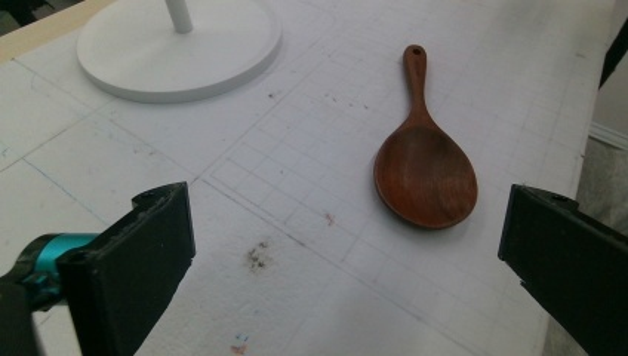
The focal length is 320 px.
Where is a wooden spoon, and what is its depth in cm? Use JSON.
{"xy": [425, 184], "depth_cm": 23.9}
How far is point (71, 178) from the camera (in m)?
0.240
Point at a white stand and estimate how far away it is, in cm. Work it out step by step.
Position in the image: (153, 63)
Edges: (77, 51), (277, 51)
Span in the image = 277 - 77 = 200 px
True span: about 19.6 cm
Distance = focal length * true span / span in the image = 320 * 19.6 / 200 = 31.4 cm
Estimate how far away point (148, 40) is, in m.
0.328
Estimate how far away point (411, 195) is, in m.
0.231
